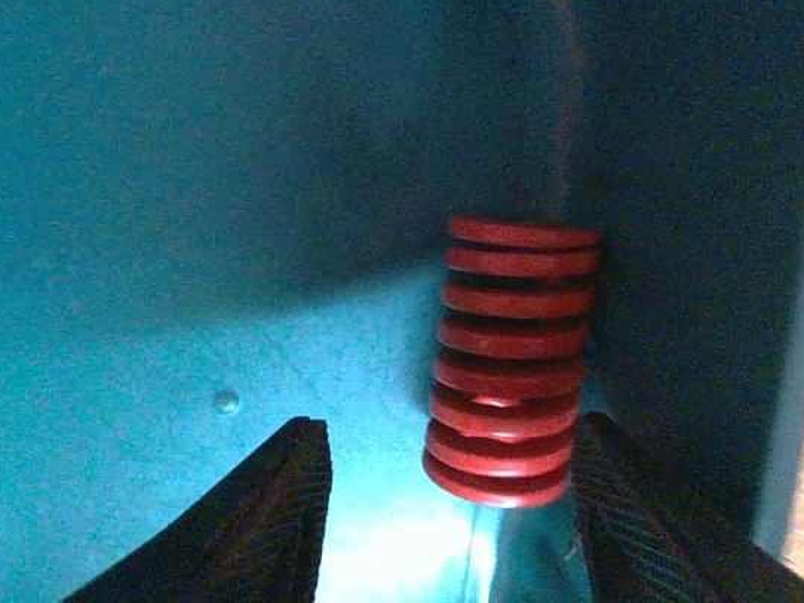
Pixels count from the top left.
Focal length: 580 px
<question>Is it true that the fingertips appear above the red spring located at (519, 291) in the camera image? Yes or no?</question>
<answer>No.</answer>
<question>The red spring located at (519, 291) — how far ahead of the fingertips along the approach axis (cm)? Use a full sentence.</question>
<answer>The axial distance from the jaws to the red spring located at (519, 291) is 2.0 centimeters.</answer>
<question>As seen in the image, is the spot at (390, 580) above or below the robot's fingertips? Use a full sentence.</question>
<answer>The spot at (390, 580) appears below the robot's fingertips in the image.</answer>
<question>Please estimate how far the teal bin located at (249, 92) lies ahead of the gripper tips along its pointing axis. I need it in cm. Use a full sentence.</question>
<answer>Ignoring sideways offset, the teal bin located at (249, 92) is ahead of the fingertips along the approach axis by 4.6 centimeters.</answer>
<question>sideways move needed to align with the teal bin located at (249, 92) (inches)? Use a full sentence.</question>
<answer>The side-to-side move that centers the gripper on the teal bin located at (249, 92) is 1.6 inches left.</answer>
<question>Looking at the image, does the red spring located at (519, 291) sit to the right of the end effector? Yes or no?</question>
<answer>yes</answer>
